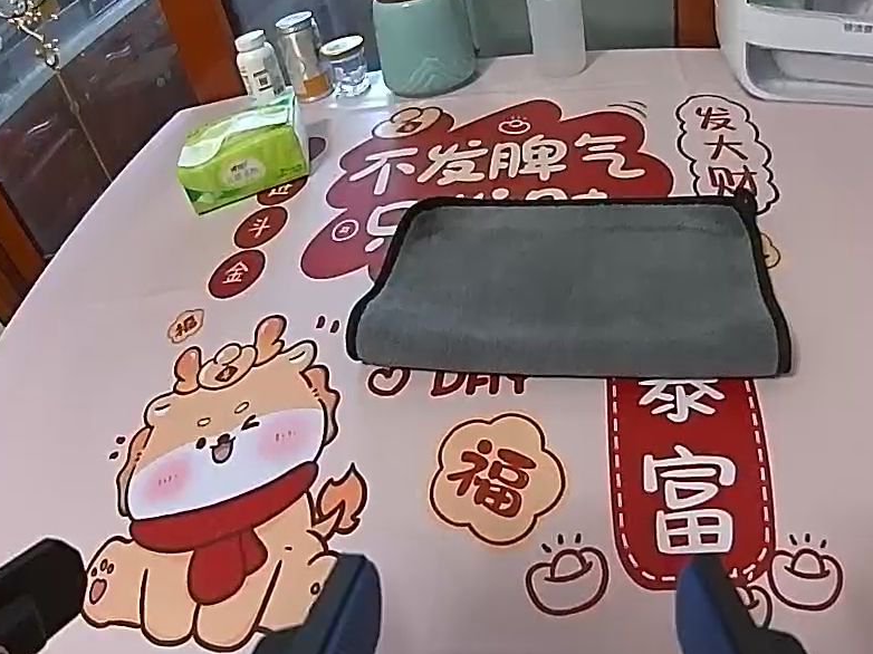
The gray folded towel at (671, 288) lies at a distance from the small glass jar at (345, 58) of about twenty-one inches.
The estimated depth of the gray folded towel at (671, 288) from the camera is nineteen inches.
